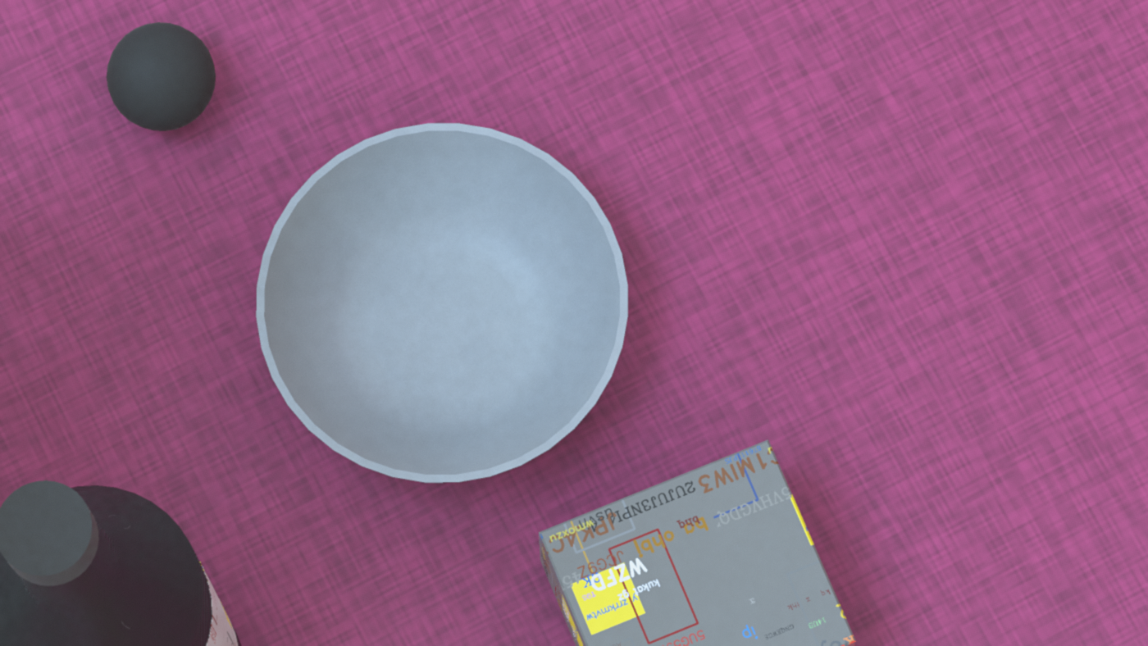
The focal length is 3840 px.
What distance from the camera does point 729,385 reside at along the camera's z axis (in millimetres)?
1506

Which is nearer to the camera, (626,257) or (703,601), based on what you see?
(703,601)

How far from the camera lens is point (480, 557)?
1.489 metres

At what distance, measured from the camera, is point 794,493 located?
1495 millimetres

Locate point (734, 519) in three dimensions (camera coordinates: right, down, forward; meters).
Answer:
(0.060, 0.073, 1.435)

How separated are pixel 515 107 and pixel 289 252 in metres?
0.115

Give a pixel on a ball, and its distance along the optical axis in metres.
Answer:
[161, 76], 1.495 metres

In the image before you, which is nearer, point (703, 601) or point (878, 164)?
point (703, 601)

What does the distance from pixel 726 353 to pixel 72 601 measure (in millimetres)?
367

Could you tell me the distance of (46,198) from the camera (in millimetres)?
1526

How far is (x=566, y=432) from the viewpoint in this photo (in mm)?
1458

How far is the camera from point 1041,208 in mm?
1524

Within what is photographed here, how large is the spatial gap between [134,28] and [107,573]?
372 millimetres

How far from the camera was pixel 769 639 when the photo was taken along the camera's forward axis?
4.671 ft

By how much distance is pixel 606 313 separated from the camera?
1481 millimetres

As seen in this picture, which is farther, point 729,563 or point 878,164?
point 878,164

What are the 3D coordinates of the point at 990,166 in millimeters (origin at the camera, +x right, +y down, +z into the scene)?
(165, -62, 1528)

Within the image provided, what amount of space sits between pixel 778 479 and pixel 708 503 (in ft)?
0.091
